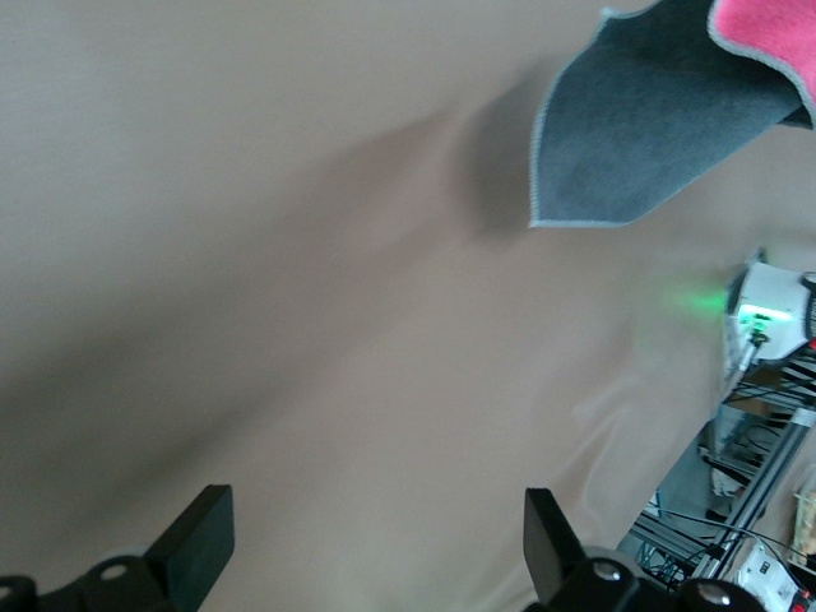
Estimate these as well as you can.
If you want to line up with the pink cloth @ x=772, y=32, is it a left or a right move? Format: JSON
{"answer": "right"}
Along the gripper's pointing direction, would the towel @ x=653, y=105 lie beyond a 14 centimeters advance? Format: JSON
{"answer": true}
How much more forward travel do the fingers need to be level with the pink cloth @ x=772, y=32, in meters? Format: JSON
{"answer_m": 0.162}
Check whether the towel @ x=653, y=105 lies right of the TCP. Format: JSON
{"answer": true}
